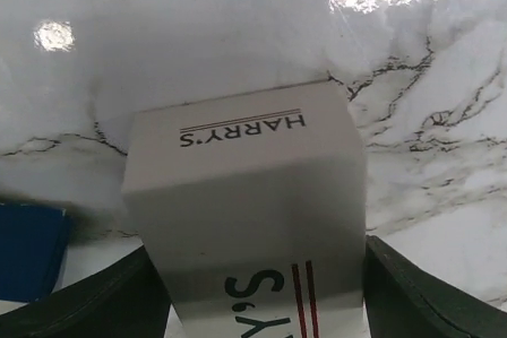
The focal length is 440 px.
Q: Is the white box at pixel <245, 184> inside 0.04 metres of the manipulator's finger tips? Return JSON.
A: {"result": false}
